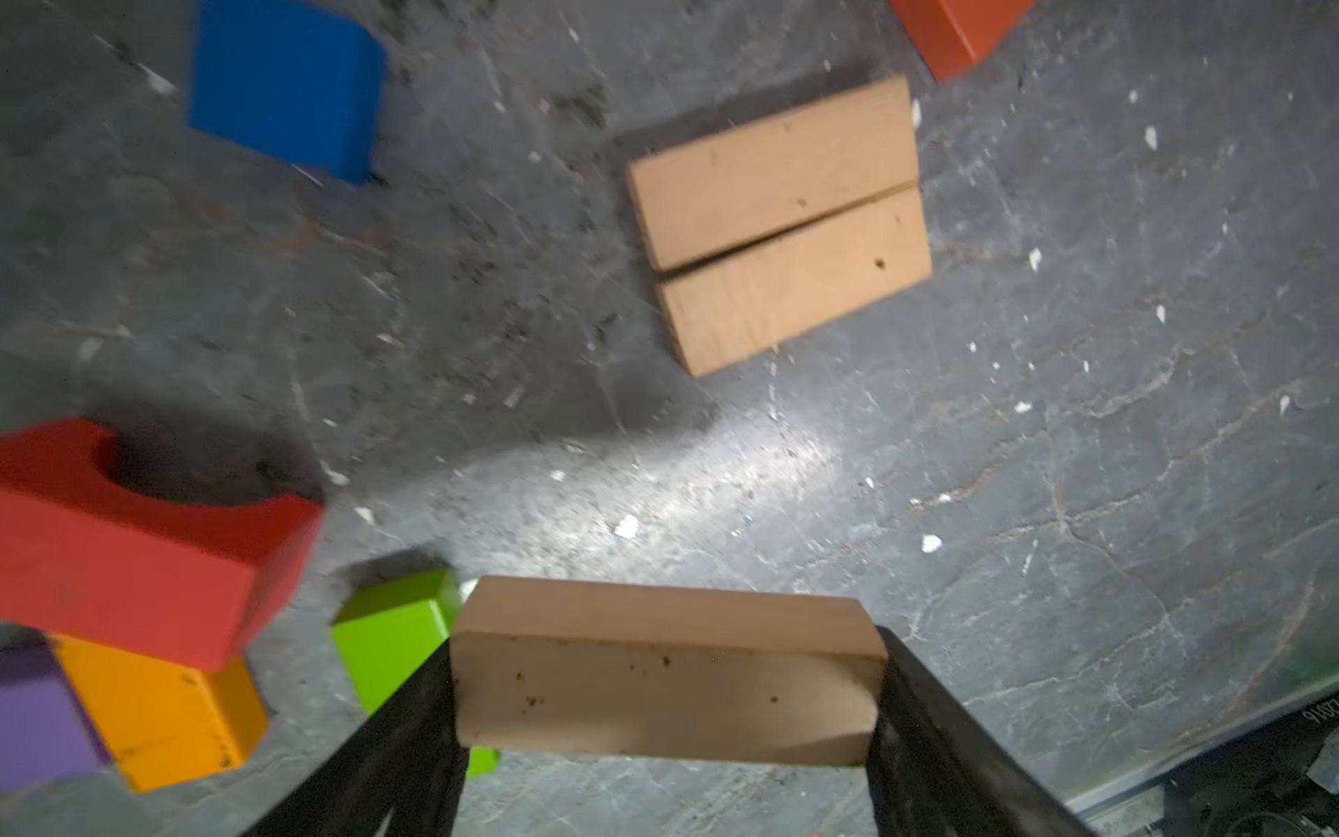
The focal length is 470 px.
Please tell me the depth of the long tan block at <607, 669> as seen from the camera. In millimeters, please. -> 80 mm
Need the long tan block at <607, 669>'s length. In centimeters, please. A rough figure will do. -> 7 cm
